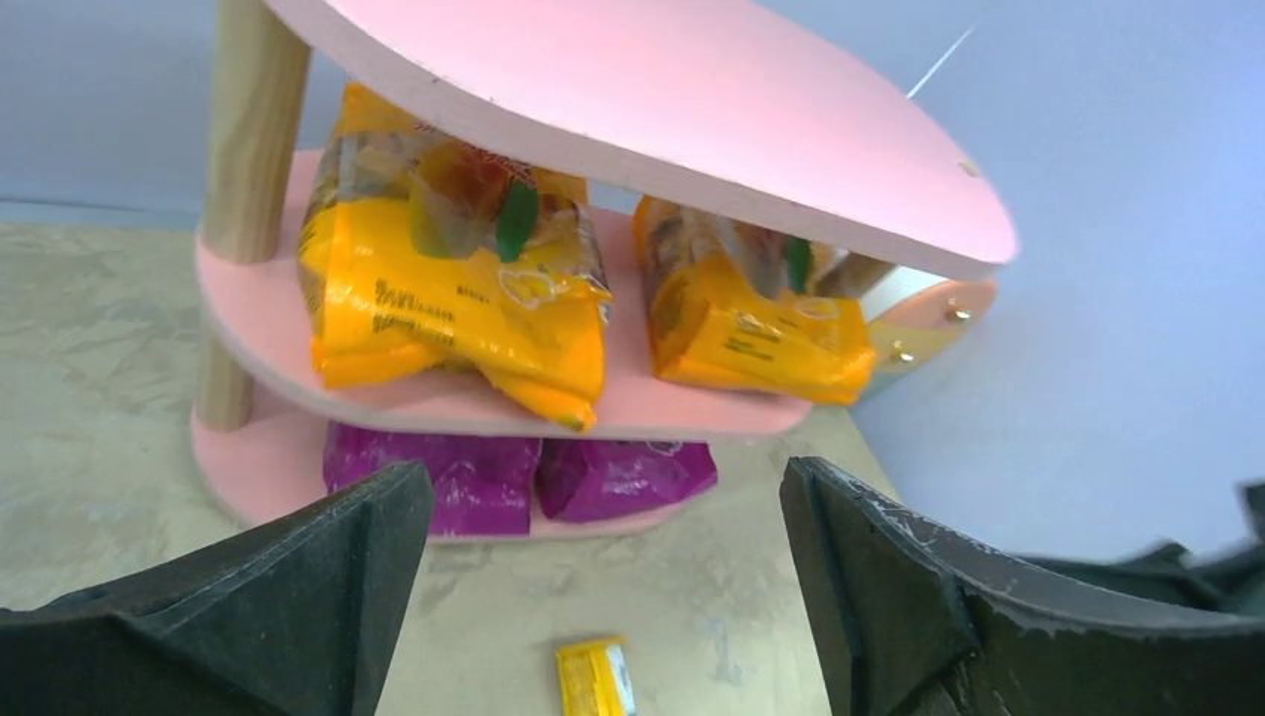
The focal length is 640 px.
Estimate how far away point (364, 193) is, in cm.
26.4
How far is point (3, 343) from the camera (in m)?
0.396
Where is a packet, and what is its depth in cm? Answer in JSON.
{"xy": [757, 324], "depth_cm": 35.7}
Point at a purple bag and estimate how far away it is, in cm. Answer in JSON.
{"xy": [481, 469], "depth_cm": 42.1}
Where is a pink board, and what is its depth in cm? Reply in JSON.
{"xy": [686, 100], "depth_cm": 23.3}
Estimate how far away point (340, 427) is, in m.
0.389
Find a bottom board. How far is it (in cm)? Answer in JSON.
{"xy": [261, 458], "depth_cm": 40.7}
